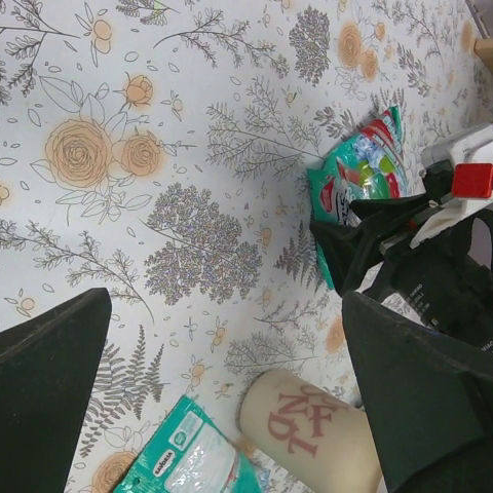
(1) Would a gripper starting at the left edge of the image have more or less risk of hitting the candy bag at <363, 168> than one at the right edge?
Solution: Less.
(2) Drag the candy bag at <363, 168> horizontally toward the nearest side edge of the frame. Which of its sides is at the front, left or right?
Solution: Right.
